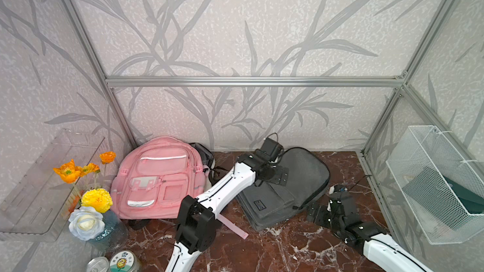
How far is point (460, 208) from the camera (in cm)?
60.4
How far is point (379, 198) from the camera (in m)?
1.083
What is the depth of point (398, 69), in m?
0.944
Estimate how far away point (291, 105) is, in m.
1.083
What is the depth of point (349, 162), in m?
1.193
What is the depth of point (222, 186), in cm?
62.0
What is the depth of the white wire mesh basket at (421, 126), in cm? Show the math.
Edge pixels: (407, 126), (435, 125)
Physical size ~ 9.4 cm
Apparent size = sqrt((435 - 407)**2 + (126 - 125)**2) = 28 px
Focal length ~ 240 px
Depth = focal length * physical size / apparent size = 240 * 9.4 / 28 = 80.6 cm
